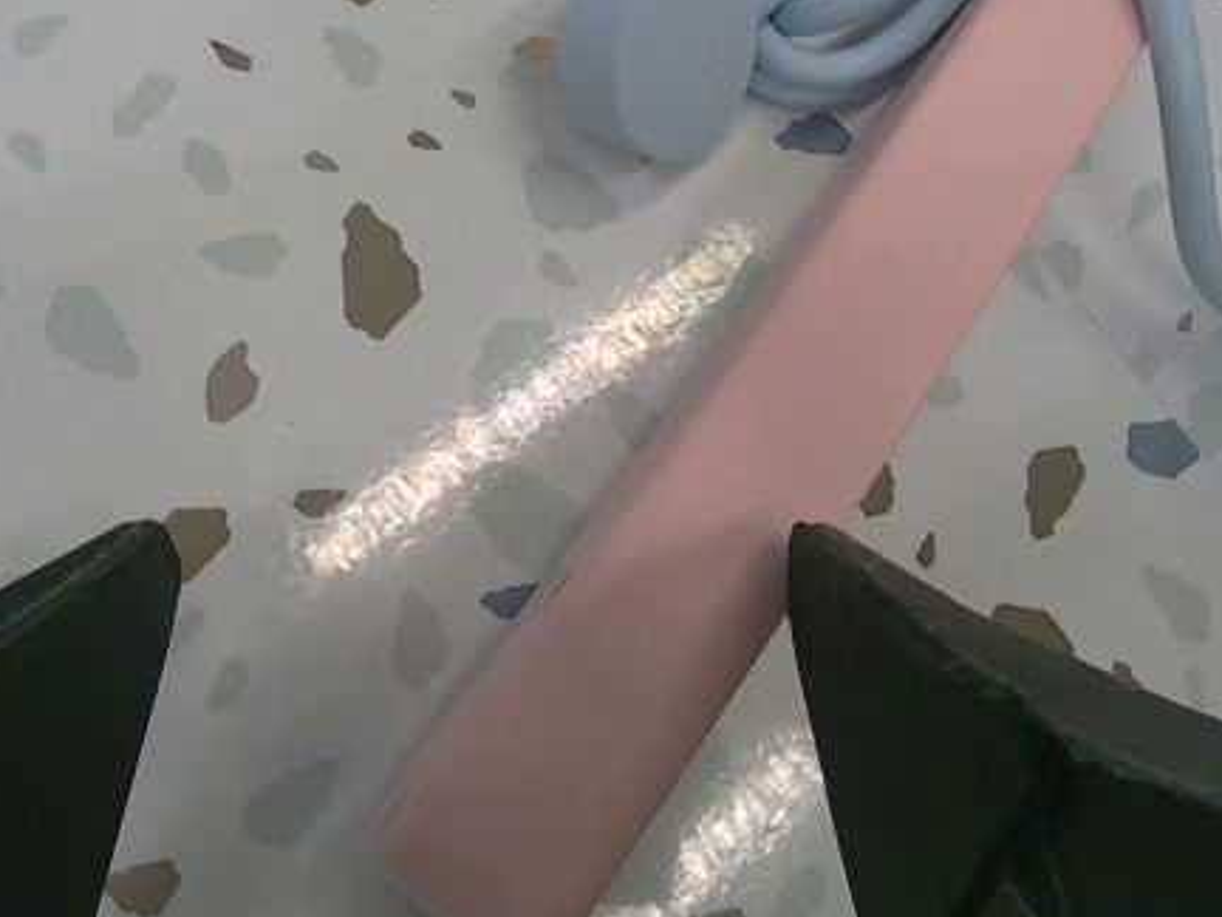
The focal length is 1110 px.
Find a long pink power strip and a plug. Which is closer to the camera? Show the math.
Long pink power strip: pixel (536, 785), depth ≈ 14.3 cm
Plug: pixel (663, 21), depth ≈ 18.5 cm
Comparison: 14.3 < 18.5
Answer: long pink power strip
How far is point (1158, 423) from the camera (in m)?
0.217
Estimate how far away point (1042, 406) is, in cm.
21.4
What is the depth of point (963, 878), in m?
0.089
